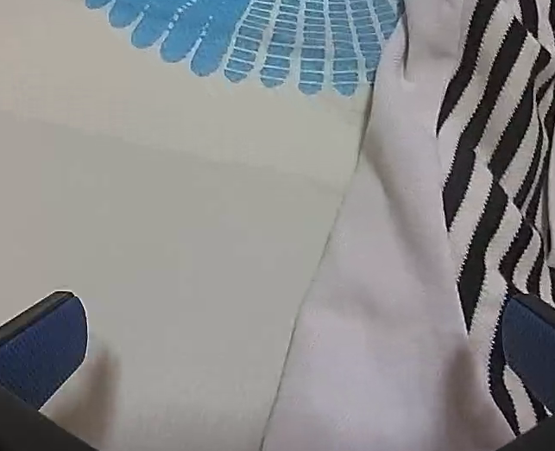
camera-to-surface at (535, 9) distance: 24.9 centimeters.
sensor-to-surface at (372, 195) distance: 23.3 centimeters.
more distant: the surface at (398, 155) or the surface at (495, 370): The surface at (398, 155).
